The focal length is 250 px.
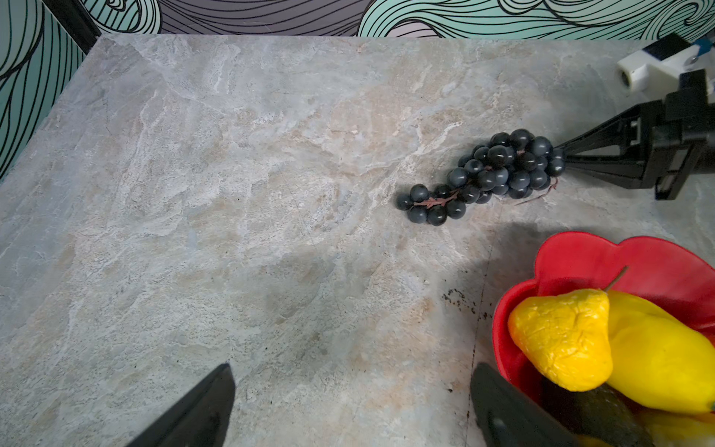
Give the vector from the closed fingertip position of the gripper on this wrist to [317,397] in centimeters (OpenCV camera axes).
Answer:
(-2.7, 7.2, 10.4)

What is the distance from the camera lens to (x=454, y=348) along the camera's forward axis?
0.218m

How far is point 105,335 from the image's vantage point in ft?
0.693

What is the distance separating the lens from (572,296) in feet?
0.551

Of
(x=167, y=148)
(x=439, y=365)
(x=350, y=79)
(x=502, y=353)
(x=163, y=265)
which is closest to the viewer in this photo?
(x=502, y=353)

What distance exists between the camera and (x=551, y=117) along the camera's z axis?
35.8cm

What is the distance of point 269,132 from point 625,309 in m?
0.370

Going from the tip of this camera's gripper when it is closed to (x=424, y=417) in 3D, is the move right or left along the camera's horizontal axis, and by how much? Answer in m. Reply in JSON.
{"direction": "right", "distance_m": 0.057}

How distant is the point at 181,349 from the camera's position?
0.209 m

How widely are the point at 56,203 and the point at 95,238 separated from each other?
0.223 ft

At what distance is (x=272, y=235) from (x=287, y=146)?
0.381 ft

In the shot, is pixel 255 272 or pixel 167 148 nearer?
pixel 255 272

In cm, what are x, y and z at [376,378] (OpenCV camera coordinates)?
(2.0, 11.4, 20.6)

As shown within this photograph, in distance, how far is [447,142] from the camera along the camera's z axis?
326 millimetres

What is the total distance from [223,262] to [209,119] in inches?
7.60

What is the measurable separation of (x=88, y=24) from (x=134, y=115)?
236 mm

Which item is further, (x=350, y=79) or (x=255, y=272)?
(x=350, y=79)

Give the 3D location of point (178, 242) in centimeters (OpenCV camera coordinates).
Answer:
(-17.4, 1.2, 25.1)

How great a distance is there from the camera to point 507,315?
186 millimetres

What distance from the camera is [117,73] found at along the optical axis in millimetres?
359

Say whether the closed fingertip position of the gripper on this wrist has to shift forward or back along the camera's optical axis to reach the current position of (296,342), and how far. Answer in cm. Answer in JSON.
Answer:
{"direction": "forward", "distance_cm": 12.1}

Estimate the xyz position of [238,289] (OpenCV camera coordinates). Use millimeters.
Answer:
(-106, 51, 232)

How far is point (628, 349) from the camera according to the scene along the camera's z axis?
0.162m

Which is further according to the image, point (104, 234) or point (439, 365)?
point (104, 234)

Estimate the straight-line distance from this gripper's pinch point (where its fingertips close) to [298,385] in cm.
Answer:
13.2

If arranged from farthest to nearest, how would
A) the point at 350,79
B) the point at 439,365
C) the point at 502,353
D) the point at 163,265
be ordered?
the point at 350,79 > the point at 163,265 > the point at 439,365 > the point at 502,353

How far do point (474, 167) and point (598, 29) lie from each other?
50.0 cm
